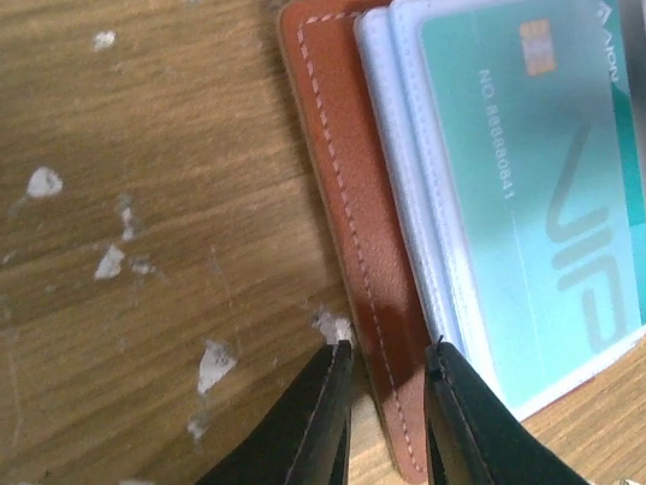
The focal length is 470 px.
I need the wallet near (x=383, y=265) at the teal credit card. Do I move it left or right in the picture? Right
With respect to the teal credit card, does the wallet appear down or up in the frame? Down
